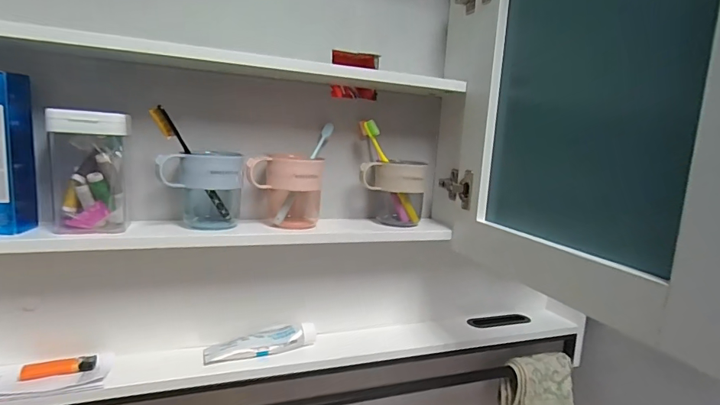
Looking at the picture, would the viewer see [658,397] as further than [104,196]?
Yes

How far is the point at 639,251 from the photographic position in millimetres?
422

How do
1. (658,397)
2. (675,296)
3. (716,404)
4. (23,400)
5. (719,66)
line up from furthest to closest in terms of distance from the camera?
(658,397) → (716,404) → (23,400) → (719,66) → (675,296)

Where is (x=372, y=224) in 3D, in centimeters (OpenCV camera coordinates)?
(2.1, 3.5, 69.5)

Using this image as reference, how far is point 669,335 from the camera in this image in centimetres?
36.9

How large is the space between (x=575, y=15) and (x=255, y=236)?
1.707ft

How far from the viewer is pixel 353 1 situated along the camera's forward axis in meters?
0.694

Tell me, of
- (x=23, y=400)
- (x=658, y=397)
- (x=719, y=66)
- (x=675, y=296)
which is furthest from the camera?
(x=658, y=397)

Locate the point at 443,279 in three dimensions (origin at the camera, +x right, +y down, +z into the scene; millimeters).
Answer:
(157, 145, 802)

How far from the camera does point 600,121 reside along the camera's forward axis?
0.504 meters

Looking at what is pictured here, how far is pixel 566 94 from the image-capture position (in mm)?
563

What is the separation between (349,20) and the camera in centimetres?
70.1

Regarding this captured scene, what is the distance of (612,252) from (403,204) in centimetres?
30.7

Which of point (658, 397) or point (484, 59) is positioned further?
point (658, 397)

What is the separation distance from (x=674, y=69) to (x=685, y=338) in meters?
0.239

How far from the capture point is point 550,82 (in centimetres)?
58.6

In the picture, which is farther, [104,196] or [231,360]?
[231,360]

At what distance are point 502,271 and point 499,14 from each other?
1.155ft

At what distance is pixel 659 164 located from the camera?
0.402m

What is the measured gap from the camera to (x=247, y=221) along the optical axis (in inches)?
24.67

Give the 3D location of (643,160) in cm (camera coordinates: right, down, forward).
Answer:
(28.4, -4.2, 42.7)

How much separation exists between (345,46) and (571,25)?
34.0 cm

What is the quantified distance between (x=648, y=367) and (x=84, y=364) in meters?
0.855
